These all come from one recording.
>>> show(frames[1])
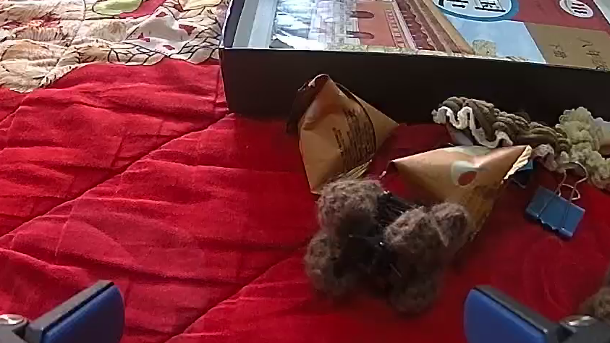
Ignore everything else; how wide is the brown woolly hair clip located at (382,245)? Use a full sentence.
The physical width of the brown woolly hair clip located at (382,245) comes out to 51 mm.
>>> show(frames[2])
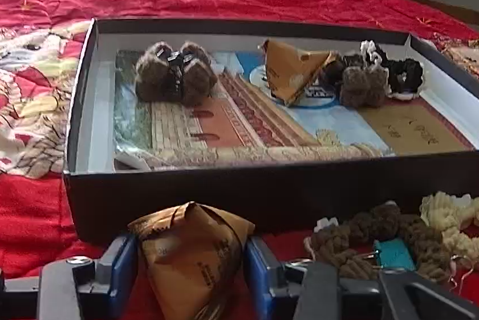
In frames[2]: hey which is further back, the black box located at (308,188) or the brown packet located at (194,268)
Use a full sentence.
Of the black box located at (308,188) and the brown packet located at (194,268), the camera is farther from the black box.
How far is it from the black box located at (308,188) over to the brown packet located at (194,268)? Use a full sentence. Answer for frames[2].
A straight line from the black box located at (308,188) to the brown packet located at (194,268) would be 80 mm long.
